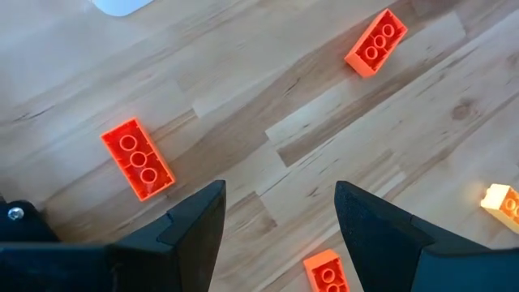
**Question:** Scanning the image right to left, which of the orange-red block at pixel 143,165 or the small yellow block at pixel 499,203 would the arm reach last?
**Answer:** the orange-red block

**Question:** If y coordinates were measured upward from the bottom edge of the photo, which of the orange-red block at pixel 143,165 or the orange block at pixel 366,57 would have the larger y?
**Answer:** the orange block

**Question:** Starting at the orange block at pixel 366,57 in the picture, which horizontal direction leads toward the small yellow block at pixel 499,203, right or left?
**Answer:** right

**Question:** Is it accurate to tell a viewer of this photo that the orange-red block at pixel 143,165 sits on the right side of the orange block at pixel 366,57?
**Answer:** no

